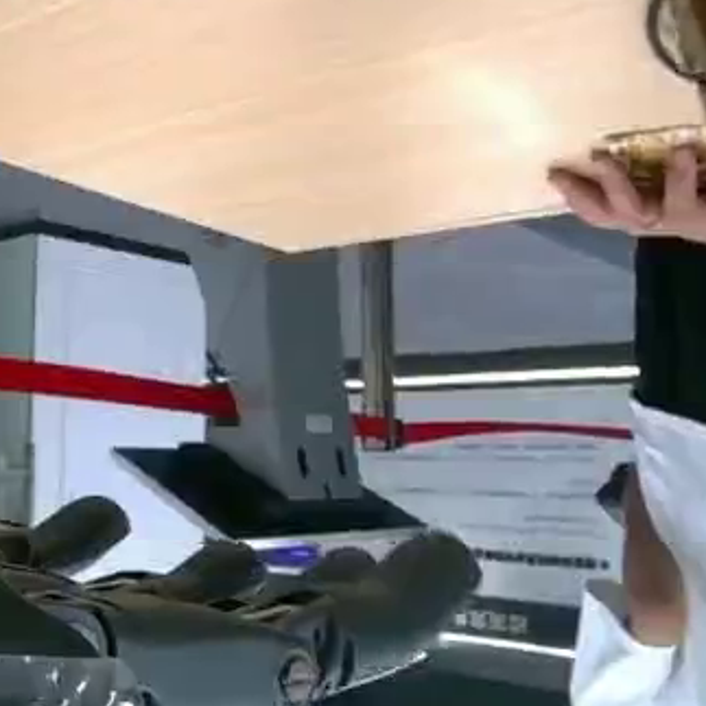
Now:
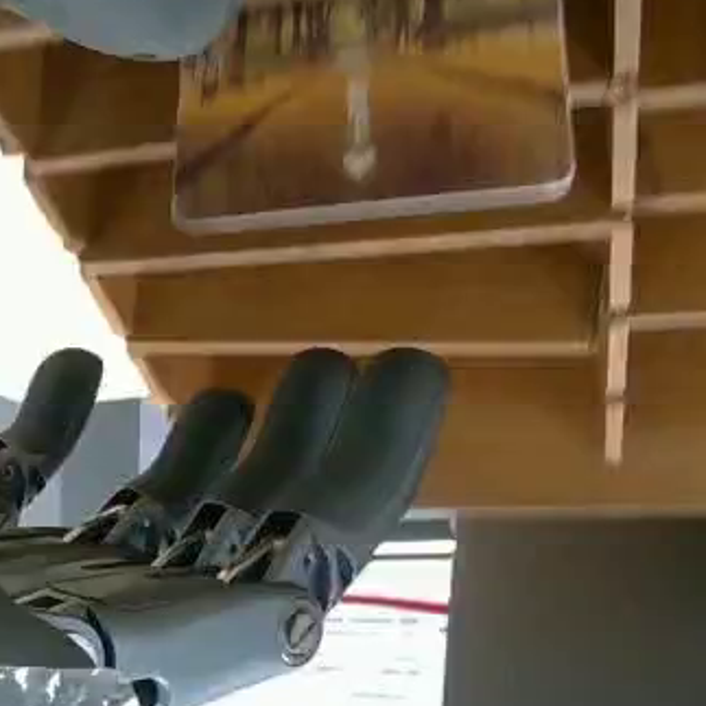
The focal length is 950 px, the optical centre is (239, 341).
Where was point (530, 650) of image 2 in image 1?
out of view
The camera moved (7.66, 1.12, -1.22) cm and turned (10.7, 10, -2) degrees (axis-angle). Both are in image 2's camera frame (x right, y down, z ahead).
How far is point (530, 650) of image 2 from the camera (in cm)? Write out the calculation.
In image 1: out of view, so can't triangulate
Depth ≈ 26.1 cm
